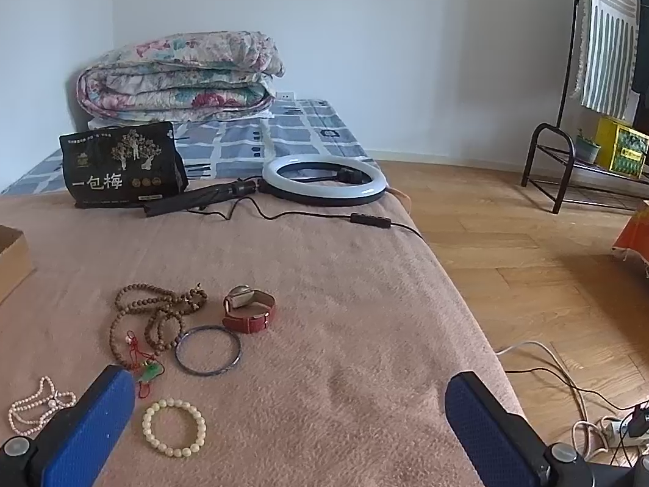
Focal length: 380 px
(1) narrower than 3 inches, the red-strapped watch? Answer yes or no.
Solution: yes
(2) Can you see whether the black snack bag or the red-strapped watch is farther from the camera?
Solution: black snack bag
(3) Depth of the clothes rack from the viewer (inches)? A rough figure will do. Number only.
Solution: 58
